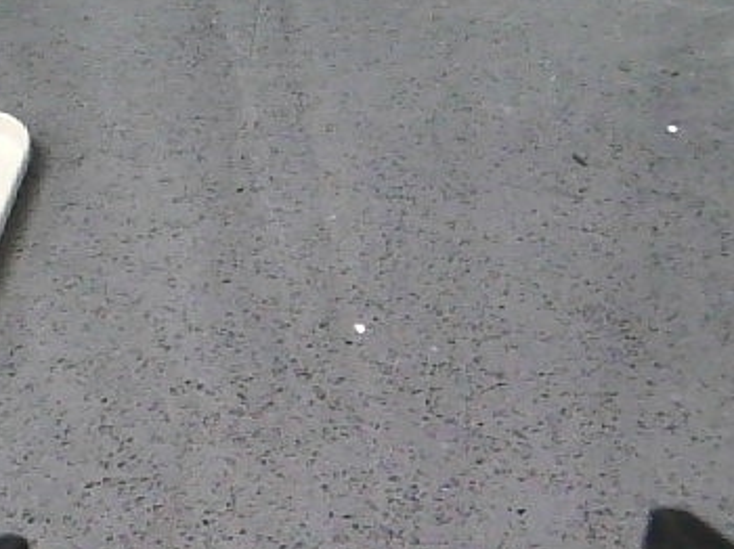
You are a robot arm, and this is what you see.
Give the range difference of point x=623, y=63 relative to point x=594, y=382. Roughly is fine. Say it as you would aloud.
Seventeen centimetres.
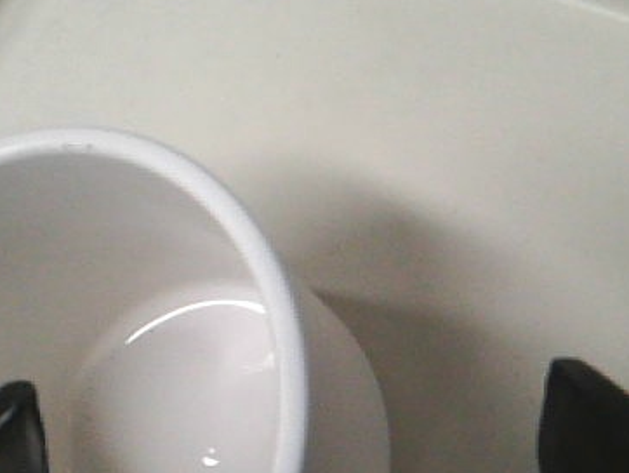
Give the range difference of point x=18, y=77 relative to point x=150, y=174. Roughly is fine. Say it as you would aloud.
Thirteen centimetres.
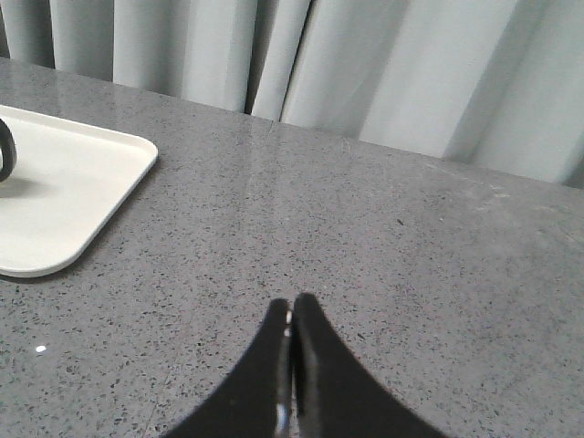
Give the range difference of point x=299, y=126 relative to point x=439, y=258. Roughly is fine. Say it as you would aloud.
Twenty-one centimetres.
